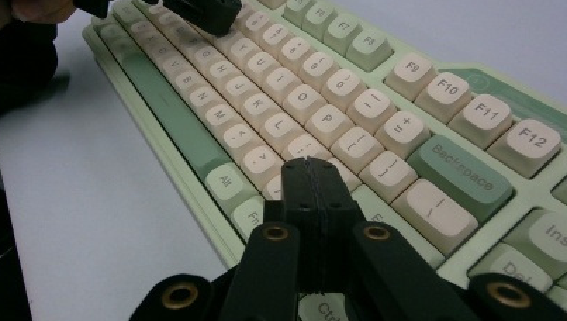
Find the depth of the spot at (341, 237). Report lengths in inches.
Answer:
3.0 inches.
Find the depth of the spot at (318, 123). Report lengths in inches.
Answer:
5.8 inches.
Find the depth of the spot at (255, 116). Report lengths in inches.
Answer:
6.2 inches.
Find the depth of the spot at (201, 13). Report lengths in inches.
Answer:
6.9 inches.
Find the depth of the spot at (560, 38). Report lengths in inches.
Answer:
7.4 inches.
